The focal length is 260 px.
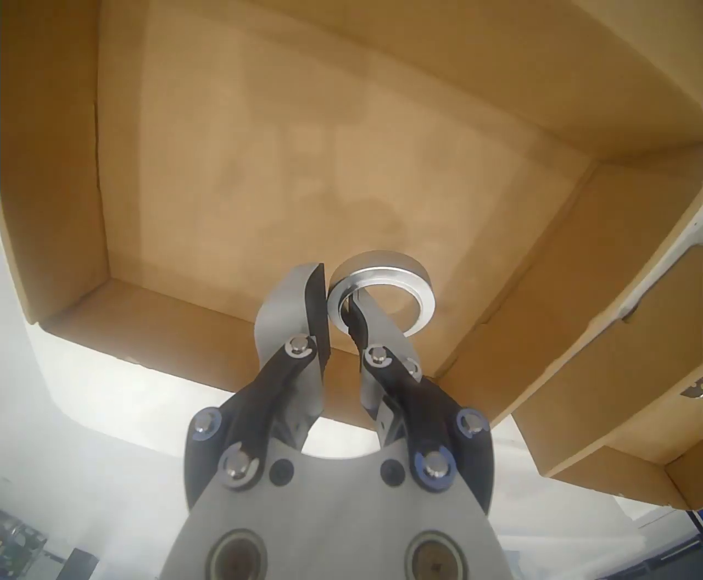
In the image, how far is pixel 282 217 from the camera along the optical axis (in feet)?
0.59

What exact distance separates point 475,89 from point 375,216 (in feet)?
0.29

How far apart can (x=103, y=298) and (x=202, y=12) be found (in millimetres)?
199

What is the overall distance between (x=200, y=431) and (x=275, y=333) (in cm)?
4.5

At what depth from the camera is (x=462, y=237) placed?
18.0 cm

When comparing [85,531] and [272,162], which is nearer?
[272,162]

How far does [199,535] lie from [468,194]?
0.19 meters

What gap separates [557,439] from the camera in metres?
0.21

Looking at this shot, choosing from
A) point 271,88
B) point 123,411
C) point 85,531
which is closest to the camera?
point 271,88

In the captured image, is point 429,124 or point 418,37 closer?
point 418,37

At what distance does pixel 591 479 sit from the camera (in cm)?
23.2

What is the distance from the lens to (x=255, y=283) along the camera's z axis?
0.678ft

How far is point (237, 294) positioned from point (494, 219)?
19.7cm

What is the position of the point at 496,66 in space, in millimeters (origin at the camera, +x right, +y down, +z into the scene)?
(74, -105, 116)

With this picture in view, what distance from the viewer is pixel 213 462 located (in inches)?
2.43

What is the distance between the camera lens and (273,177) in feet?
0.55

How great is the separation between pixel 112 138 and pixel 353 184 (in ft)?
0.52

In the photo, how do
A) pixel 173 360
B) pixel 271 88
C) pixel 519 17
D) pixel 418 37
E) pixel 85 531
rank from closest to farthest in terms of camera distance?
pixel 519 17
pixel 418 37
pixel 271 88
pixel 173 360
pixel 85 531

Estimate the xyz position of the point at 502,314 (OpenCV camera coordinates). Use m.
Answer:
(0.123, 0.019, 0.195)

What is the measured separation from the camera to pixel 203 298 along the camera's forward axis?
216 millimetres

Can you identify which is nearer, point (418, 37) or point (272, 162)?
point (418, 37)

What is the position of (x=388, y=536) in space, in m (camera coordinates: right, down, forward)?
(0.009, 0.046, 0.047)

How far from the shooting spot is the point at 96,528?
4.555 ft
